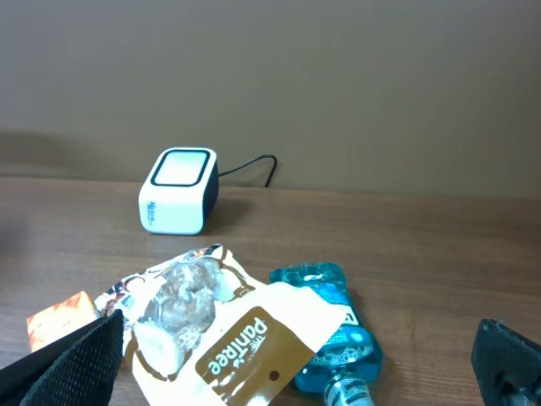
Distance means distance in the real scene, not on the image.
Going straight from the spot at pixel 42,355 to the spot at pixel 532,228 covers 58.2 centimeters.
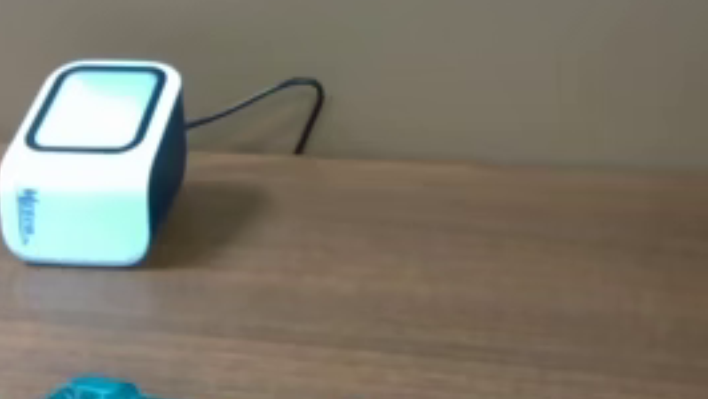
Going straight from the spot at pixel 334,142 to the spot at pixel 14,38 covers 24.6 centimeters.
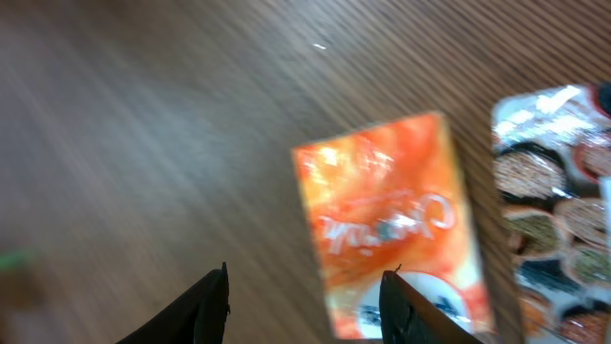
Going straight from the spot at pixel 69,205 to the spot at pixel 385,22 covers 22.4 centimeters.
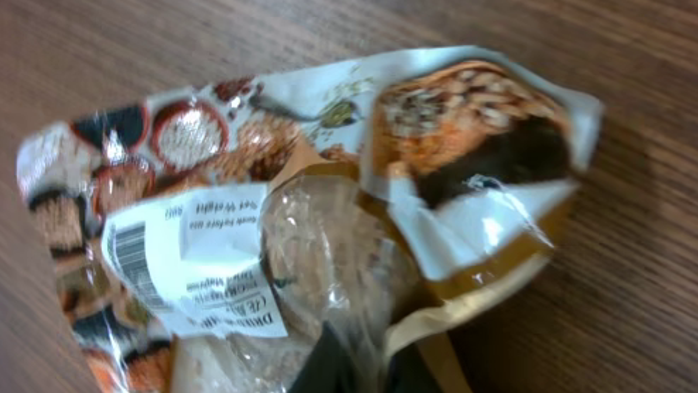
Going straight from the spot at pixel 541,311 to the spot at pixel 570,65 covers 5.7 centimeters.
